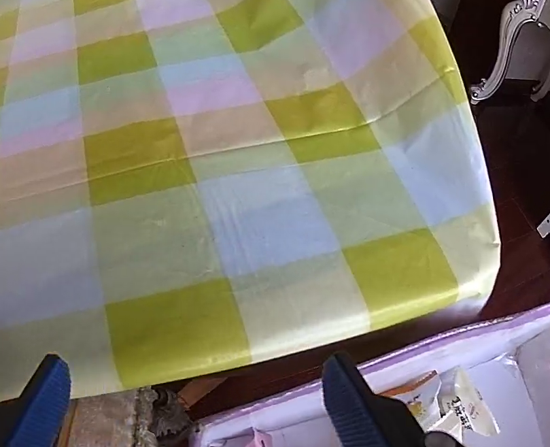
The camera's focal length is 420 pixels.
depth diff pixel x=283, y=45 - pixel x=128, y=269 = 4.0 inches.
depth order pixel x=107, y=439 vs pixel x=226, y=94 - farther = Pixel x=226, y=94.
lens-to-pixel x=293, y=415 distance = 9.1 inches.
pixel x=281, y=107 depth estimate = 10.0 inches.
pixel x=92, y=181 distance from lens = 8.1 inches.
